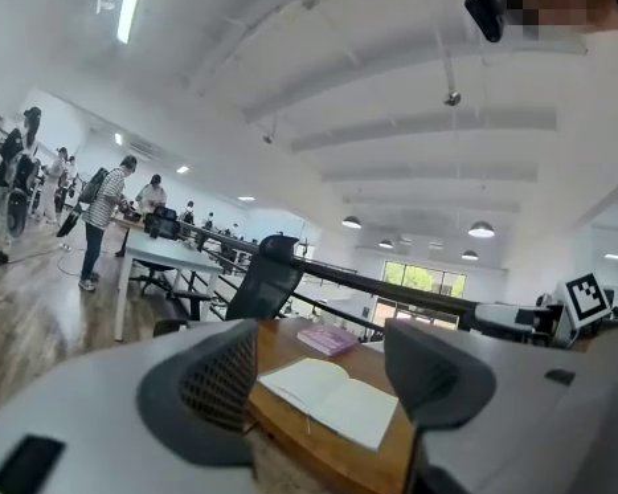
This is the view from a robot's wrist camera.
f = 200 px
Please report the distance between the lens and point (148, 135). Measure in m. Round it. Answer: 2.7 meters.
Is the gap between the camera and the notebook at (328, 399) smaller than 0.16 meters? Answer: No.
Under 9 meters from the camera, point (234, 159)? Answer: Yes.
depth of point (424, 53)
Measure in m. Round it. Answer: 1.5 meters.
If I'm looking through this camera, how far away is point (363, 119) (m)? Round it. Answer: 3.2 meters.
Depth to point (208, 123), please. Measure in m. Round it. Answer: 3.3 meters.
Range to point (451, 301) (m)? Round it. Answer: 0.7 meters.
